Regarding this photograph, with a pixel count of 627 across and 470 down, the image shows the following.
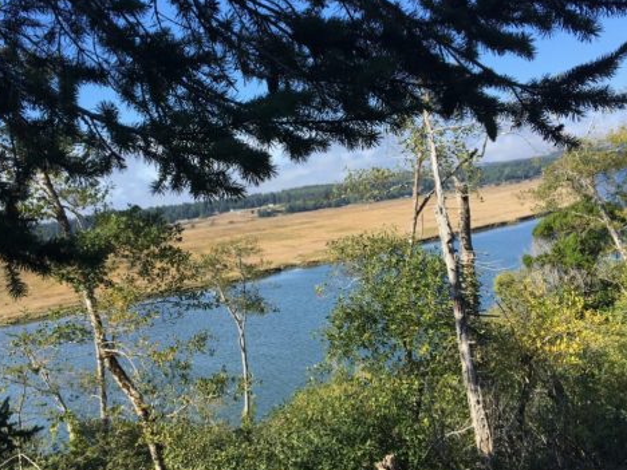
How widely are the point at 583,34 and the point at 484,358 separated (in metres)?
11.6

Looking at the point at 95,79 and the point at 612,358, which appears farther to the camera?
the point at 612,358

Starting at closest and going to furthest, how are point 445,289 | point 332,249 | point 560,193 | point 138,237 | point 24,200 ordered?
point 24,200 < point 138,237 < point 445,289 < point 332,249 < point 560,193

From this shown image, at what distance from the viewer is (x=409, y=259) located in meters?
12.5

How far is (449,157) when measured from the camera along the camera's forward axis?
1236cm

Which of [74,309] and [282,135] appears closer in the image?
[282,135]

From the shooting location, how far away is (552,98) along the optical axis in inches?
102

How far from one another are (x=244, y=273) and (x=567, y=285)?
10.3m

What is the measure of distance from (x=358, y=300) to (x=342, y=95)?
1011cm

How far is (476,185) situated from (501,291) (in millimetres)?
4860

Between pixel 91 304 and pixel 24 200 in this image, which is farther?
pixel 91 304

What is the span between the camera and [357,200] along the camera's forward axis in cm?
1497

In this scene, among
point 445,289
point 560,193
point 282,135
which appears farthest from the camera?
point 560,193

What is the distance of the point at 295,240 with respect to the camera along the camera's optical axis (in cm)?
6611

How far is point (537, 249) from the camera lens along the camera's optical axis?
28326mm

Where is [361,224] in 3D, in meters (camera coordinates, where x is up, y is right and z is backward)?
(1.16, 5.01, -66.82)

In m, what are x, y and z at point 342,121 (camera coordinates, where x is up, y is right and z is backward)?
(0.45, 0.11, -2.47)

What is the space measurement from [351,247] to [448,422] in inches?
163

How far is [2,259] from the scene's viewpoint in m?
2.75

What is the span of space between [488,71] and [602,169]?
73.4 feet

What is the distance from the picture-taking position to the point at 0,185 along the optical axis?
9.15 feet

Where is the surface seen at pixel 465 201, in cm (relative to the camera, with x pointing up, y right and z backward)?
(75, 336, -1405)

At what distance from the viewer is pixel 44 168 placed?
2583 millimetres
